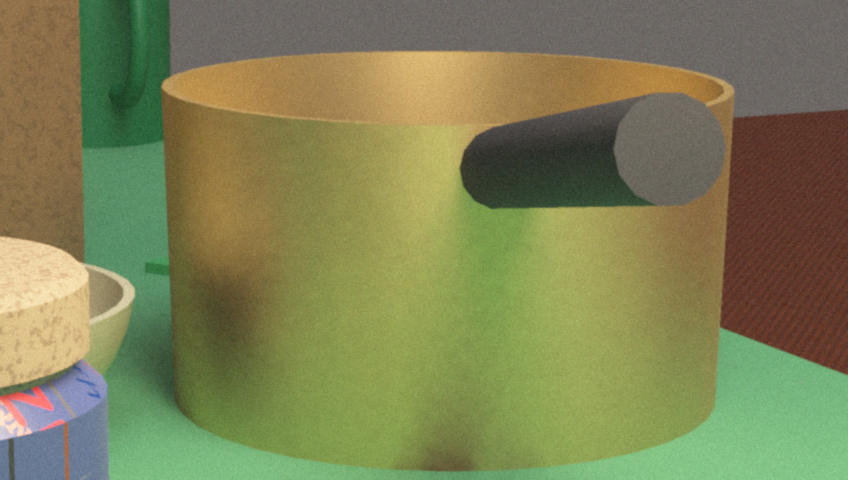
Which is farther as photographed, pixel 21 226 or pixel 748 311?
pixel 748 311

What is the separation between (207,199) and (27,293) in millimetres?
298

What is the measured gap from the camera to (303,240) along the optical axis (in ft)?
1.986

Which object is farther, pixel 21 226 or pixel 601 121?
pixel 21 226

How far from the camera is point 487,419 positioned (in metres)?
0.607

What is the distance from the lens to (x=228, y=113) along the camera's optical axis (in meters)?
0.614

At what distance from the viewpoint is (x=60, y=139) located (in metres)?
0.830

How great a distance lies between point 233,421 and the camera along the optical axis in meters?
0.634

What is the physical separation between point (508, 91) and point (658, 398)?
0.514 feet

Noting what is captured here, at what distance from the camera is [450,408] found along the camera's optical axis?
1.987ft

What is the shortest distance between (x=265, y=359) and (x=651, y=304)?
0.353 feet

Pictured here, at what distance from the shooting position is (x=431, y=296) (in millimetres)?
599

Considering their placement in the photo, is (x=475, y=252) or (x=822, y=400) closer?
(x=475, y=252)

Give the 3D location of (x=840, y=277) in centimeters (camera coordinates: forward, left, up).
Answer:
(434.8, -80.5, -7.2)

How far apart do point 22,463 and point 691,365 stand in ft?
1.124

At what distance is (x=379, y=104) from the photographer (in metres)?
0.752

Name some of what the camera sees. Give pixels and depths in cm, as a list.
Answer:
- pot (428, 263): 59.7 cm

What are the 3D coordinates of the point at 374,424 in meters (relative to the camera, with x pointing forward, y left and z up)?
(0.609, 0.013, -0.050)
